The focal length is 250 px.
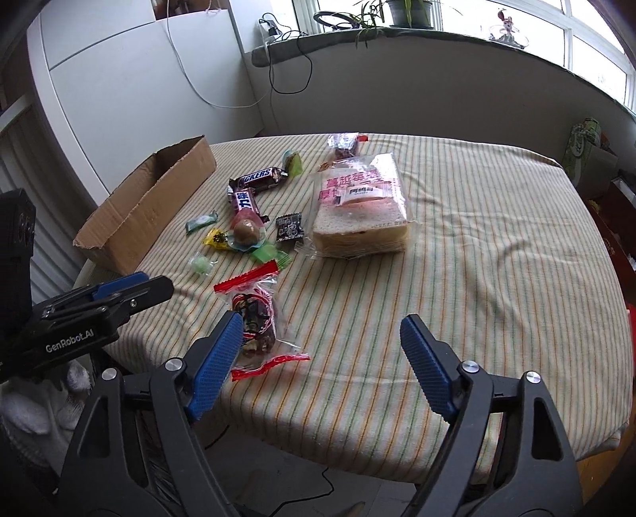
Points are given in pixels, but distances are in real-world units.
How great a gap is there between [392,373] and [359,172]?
0.582ft

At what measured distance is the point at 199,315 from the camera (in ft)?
0.651

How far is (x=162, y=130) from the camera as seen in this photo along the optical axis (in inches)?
18.16

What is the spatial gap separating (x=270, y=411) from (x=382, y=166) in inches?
8.98

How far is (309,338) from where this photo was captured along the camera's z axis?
0.558ft

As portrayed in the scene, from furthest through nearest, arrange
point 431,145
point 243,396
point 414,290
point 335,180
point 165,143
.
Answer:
point 165,143, point 431,145, point 335,180, point 414,290, point 243,396

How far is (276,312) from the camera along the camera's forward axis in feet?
0.611

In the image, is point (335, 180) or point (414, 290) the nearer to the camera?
point (414, 290)

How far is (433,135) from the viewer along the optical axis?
2.118 ft

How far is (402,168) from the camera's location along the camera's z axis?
29.0 cm

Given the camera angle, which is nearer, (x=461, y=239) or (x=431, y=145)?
(x=461, y=239)

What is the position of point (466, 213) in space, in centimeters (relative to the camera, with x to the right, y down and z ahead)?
(15.4, -3.9, 22.0)

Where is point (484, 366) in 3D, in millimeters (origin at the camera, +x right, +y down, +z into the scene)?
(115, 80, 127)

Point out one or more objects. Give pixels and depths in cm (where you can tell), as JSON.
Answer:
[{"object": "white cabinet", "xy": [131, 88]}, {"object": "bread loaf", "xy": [362, 206], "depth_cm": 19.7}, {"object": "cloth", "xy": [497, 247], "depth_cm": 18.5}, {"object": "red-edged bag", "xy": [254, 313], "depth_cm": 16.1}]

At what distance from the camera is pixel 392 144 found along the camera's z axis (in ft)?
1.089

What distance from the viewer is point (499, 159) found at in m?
0.272

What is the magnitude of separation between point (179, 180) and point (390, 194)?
0.966 feet

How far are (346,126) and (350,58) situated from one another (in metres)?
0.239
